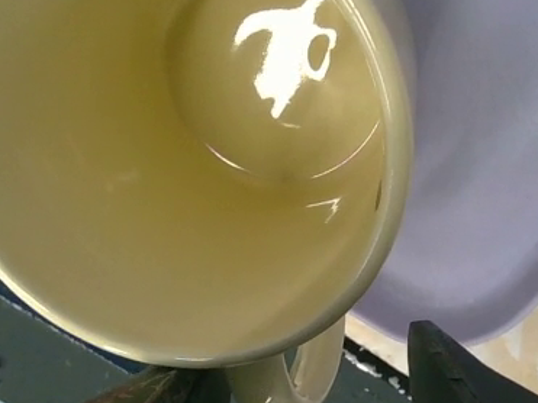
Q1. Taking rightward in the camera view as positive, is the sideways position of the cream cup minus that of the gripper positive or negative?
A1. negative

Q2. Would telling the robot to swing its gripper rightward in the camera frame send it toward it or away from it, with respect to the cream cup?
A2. away from it

